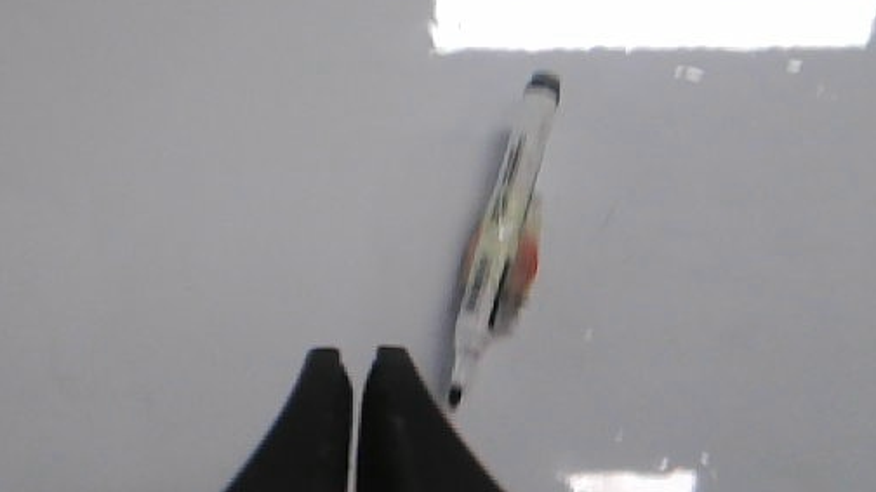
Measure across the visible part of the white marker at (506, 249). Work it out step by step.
Physical size ≈ 13.9 cm
Edges: (454, 405), (559, 91)
Size in pixels = sqrt((559 - 454)^2 + (405 - 91)^2) = 331 px
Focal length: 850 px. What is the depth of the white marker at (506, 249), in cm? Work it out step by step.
Distance = focal length * physical size / size in pixels = 850 * 13.9 / 331 = 35.7 cm
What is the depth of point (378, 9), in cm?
40.4
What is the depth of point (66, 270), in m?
0.356
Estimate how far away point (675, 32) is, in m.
0.406
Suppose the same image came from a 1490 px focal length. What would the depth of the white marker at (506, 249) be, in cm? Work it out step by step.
Distance = focal length * physical size / size in pixels = 1490 * 13.9 / 331 = 62.6 cm
